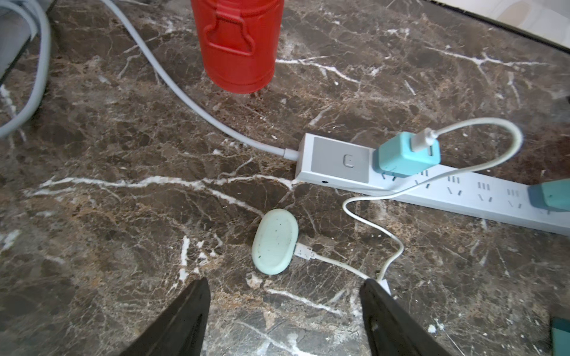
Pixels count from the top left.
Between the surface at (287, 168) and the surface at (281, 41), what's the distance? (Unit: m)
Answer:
About 0.175 m.
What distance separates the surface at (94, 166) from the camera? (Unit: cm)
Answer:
Roughly 20.3 cm from the viewpoint.
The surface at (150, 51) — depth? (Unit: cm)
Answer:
The surface at (150, 51) sits about 24.3 cm away.
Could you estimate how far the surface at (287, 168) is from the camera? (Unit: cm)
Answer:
23.6 cm.
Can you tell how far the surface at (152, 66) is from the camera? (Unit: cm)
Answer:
The surface at (152, 66) sits about 23.9 cm away.
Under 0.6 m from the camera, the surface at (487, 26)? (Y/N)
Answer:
Y
